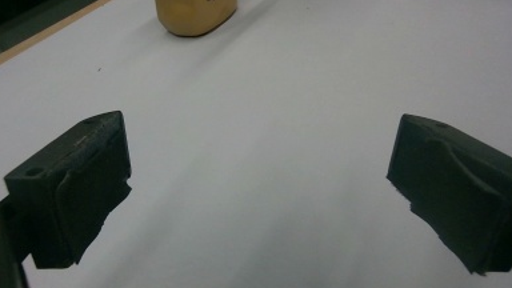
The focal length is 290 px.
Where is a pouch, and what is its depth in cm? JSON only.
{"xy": [194, 3], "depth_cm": 25.8}
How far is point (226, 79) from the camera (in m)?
0.229
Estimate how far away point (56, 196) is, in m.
0.065
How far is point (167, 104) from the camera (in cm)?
22.1
